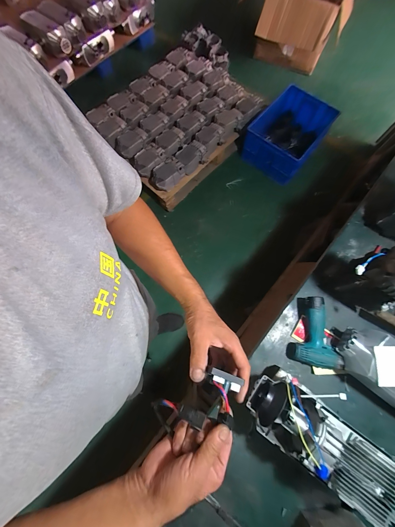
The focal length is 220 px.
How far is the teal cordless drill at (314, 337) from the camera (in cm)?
67.5
